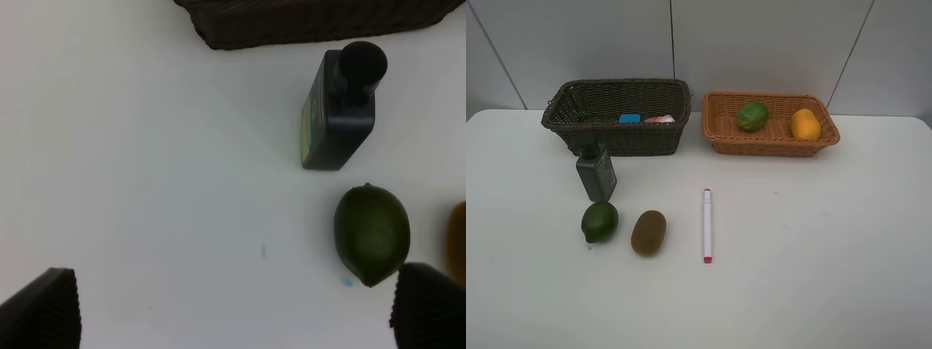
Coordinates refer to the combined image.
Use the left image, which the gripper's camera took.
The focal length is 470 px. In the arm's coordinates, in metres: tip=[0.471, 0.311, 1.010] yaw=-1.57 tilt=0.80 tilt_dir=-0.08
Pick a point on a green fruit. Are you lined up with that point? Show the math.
Green fruit: pixel (372, 234)
Spot straight below the gripper: (198, 335)
Error right in the image ≈ 0.132 m
Error up in the image ≈ 0.070 m
Image right, in the arm's axes = (cos(yaw), sin(yaw)) = (cos(-1.57), sin(-1.57)) = (0.001, -1.000)
Image up, in the arm's axes = (-sin(yaw), cos(yaw)) = (1.000, 0.001)
Move = error right · image right + error up · image up = 0.132 · (0.001, -1.000) + 0.070 · (1.000, 0.001) = (0.070, -0.132) m
Target = tip + move = (0.471, 0.311) + (0.070, -0.132) = (0.541, 0.179) m
Length of the move = √(0.070² + (-0.132)²) = 0.149 m
Lined up (within 0.02 m)? 0.149 ≥ 0.02, so no
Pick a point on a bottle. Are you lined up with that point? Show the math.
Bottle: pixel (341, 106)
Spot straight below the gripper: (198, 335)
Error right in the image ≈ 0.096 m
Error up in the image ≈ 0.146 m
Image right, in the arm's axes = (cos(yaw), sin(yaw)) = (cos(-1.57), sin(-1.57)) = (0.001, -1.000)
Image up, in the arm's axes = (-sin(yaw), cos(yaw)) = (1.000, 0.001)
Move = error right · image right + error up · image up = 0.096 · (0.001, -1.000) + 0.146 · (1.000, 0.001) = (0.146, -0.096) m
Target = tip + move = (0.471, 0.311) + (0.146, -0.096) = (0.617, 0.215) m
Length of the move = √(0.146² + (-0.096)²) = 0.175 m
Lined up (within 0.02 m)? 0.175 ≥ 0.02, so no
